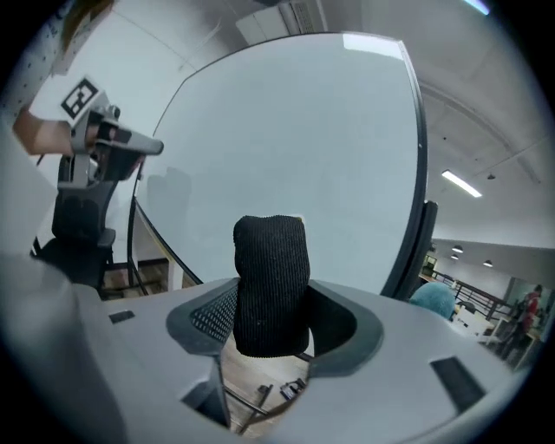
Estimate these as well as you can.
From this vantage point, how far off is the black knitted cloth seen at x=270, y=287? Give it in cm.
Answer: roughly 9.3 cm
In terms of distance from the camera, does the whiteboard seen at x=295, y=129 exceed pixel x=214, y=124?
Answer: no
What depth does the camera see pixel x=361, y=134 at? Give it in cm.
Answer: roughly 17.3 cm
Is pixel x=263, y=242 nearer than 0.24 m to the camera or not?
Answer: yes
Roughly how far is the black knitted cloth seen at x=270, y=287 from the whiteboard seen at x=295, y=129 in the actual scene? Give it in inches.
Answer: roughly 10.1 in
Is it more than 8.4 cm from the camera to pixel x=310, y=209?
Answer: yes
